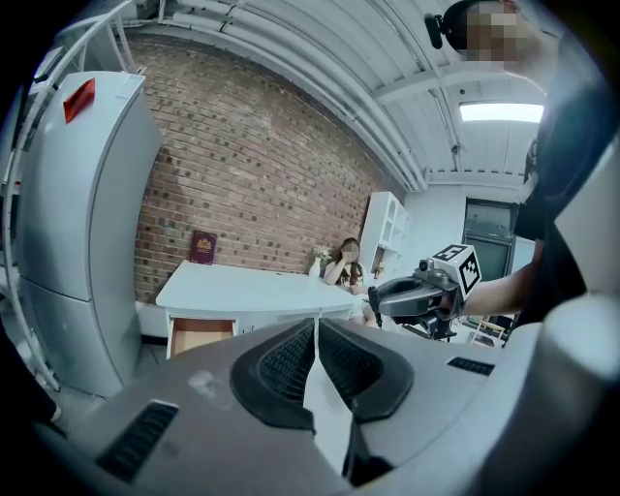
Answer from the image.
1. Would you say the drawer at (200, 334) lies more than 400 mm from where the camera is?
yep
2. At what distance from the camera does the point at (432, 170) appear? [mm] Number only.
2174
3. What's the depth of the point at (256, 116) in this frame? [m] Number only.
0.911
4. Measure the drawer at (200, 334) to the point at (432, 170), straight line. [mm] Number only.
3790
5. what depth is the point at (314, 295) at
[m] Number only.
0.963
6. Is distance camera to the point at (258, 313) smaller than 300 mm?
nope
